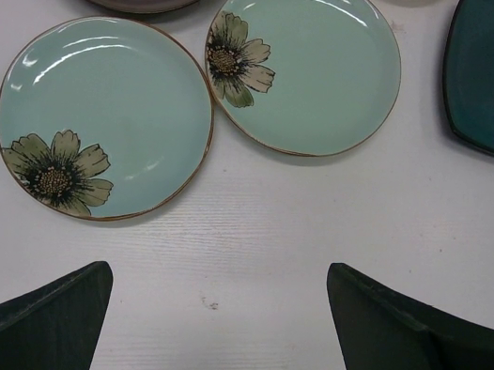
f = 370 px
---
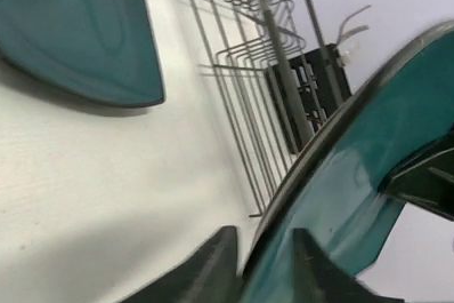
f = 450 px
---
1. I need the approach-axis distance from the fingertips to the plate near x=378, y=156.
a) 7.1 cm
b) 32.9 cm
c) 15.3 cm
a
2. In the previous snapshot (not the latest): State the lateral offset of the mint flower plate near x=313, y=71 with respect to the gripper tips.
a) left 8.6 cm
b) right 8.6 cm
b
